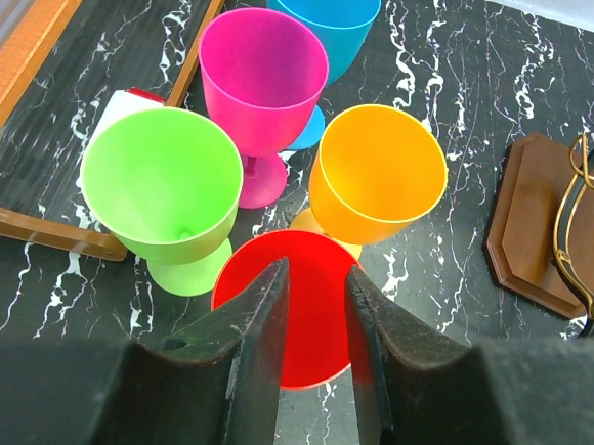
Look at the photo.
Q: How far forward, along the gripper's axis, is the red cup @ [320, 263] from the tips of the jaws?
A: About 52 mm
